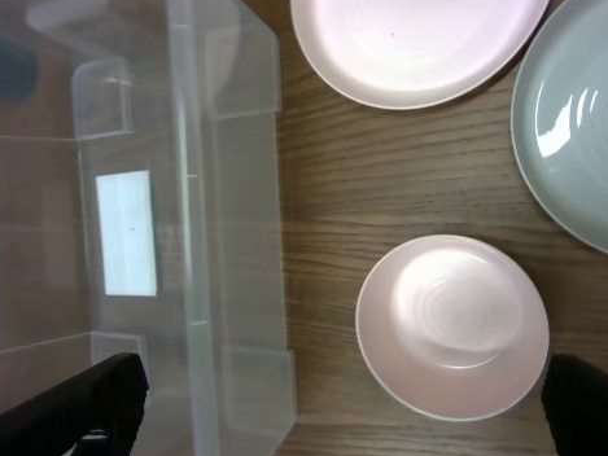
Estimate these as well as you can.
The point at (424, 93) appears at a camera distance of 0.297 m.
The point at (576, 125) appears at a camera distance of 0.259 m.
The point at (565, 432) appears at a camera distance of 0.083 m.
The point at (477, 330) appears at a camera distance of 0.293 m.
